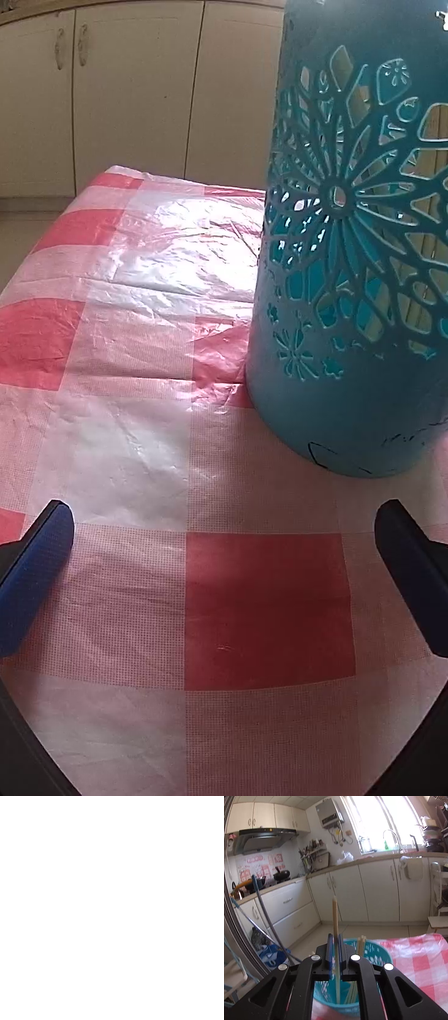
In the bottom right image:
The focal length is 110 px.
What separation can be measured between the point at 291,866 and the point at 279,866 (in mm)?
250

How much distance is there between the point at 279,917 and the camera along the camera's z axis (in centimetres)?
107.0

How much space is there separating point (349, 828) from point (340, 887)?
3.427ft

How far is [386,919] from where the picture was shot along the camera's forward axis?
3.661ft

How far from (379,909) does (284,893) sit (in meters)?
1.11

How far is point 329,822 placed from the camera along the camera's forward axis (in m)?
1.27

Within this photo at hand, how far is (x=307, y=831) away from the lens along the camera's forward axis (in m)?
1.57

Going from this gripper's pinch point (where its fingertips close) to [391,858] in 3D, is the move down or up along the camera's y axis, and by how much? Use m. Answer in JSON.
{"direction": "up", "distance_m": 0.519}

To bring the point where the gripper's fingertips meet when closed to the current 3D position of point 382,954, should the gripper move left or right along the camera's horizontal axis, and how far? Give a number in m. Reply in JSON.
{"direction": "right", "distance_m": 0.074}

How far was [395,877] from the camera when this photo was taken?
88.4 cm

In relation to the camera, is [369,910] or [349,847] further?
[349,847]

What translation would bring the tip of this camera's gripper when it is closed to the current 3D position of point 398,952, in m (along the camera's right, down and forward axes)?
(0.212, 0.109, 0.162)

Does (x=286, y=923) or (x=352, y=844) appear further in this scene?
(x=352, y=844)

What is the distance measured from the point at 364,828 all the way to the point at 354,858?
550 millimetres

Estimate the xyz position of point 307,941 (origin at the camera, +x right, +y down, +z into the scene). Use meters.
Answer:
(-0.379, 0.435, 1.315)

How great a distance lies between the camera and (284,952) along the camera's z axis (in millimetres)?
534

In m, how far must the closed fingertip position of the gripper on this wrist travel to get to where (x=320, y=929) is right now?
1.46

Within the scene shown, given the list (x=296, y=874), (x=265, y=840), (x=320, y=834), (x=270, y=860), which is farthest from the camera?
(x=296, y=874)

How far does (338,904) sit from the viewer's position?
1.36 m

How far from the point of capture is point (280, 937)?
1.04 meters

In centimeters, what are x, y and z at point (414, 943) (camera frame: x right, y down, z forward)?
(28.5, 12.6, 28.9)

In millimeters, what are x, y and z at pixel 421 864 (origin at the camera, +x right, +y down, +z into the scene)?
(701, -365, 610)

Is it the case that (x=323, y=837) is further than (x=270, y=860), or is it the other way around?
(x=323, y=837)

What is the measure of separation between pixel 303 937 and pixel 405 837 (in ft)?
6.84

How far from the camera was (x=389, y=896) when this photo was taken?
39.13 inches

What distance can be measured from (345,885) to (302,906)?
629 mm

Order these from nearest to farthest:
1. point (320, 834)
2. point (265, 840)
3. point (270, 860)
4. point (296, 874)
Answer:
point (265, 840) → point (270, 860) → point (320, 834) → point (296, 874)
